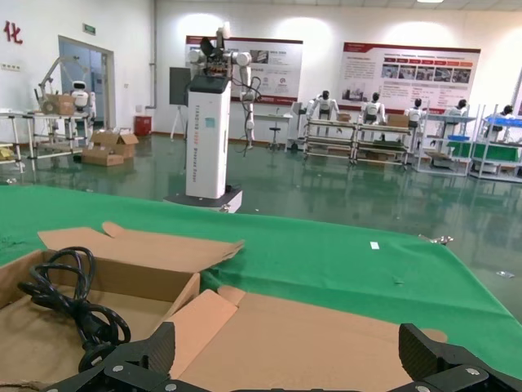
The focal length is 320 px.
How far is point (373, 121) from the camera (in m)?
6.232
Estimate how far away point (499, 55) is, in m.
5.945
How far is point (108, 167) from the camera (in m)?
4.498
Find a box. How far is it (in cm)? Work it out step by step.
Position in the image: (395, 120)
Edges: (388, 119), (408, 121)
Apparent span = sqrt((408 - 388)^2 + (121 - 119)^2) = 20 px
Actual span: about 37.6 cm
Depth = focal length * actual span / apparent span = 320 * 37.6 / 20 = 601.6 cm
